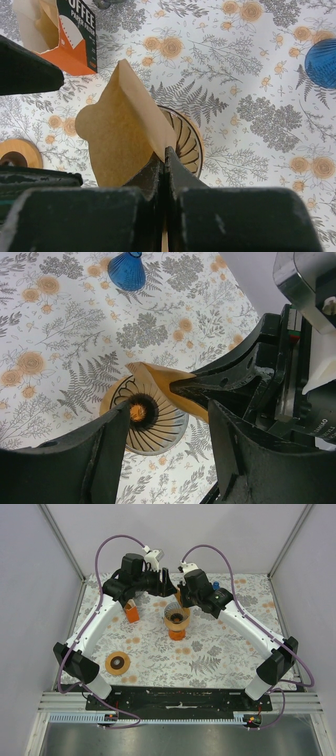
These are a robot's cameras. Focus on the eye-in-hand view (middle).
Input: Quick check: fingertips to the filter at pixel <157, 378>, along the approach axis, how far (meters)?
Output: approx. 0.055m
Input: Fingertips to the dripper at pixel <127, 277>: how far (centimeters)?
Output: approx. 43.4cm
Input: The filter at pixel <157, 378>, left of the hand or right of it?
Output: left
